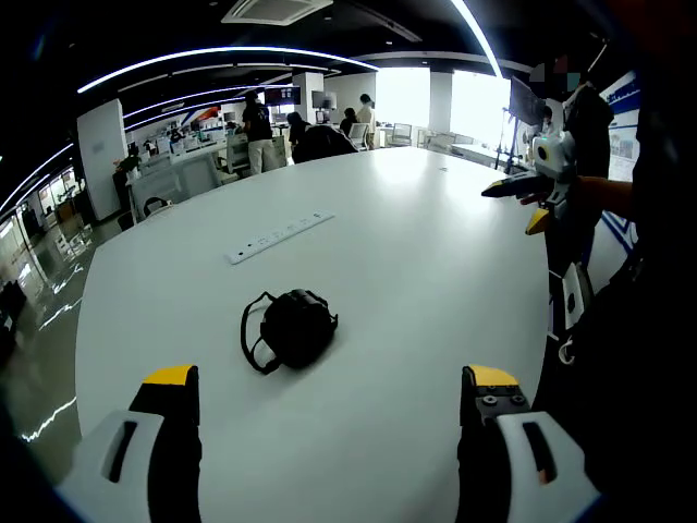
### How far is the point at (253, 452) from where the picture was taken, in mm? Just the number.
175

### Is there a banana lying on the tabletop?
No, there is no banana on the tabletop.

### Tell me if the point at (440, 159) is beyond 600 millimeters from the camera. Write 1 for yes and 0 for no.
1

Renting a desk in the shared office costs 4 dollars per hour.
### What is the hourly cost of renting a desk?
Renting a desk costs 4 dollars per hour.

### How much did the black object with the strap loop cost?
Can't tell from a photo.

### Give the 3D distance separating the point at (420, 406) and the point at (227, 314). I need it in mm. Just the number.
314

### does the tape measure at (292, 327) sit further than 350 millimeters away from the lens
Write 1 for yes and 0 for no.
0

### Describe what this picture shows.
A wide-angle view of a white table in an office, with a small black strapped object and a long white strip on it, gripper jaws at the bottom edge and people in the background.

